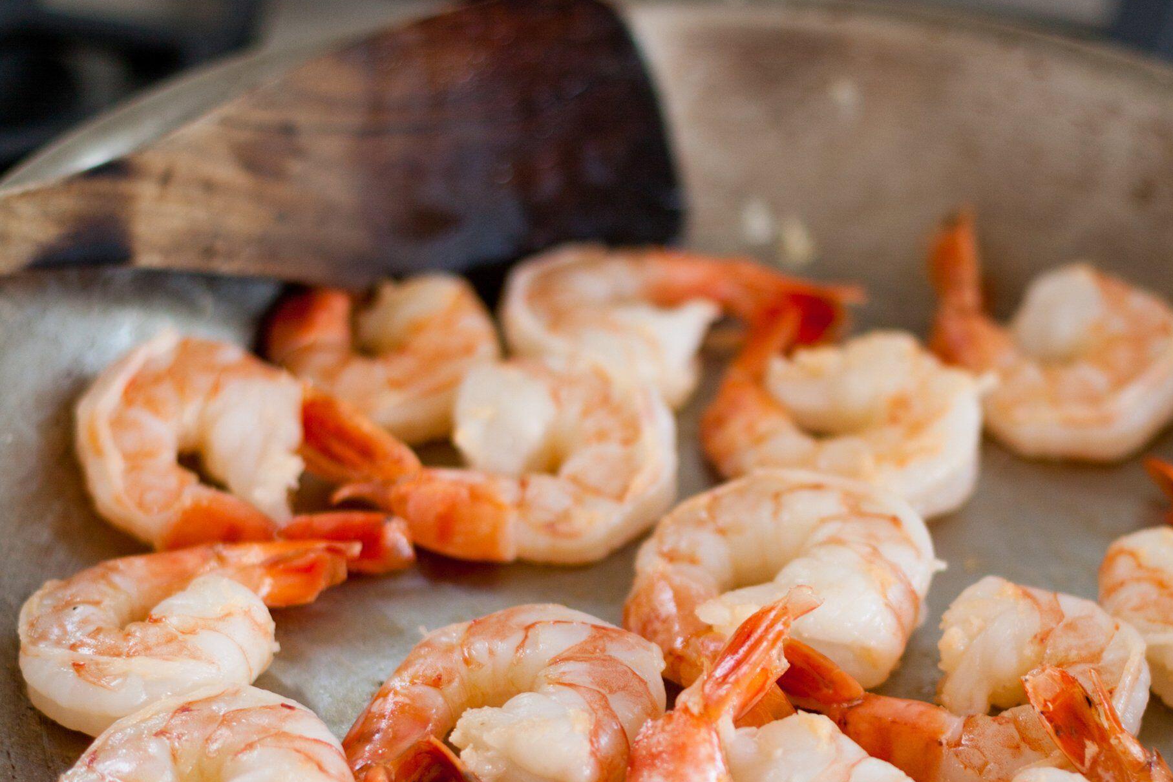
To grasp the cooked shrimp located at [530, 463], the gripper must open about 4 cm.
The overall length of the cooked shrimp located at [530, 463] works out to 7 cm.
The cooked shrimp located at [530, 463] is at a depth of 54 cm.
